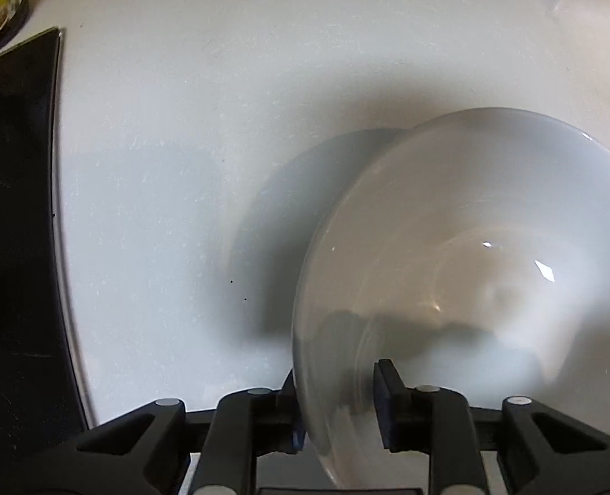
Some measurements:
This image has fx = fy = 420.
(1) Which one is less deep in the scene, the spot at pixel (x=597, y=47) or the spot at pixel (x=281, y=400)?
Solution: spot at pixel (x=281, y=400)
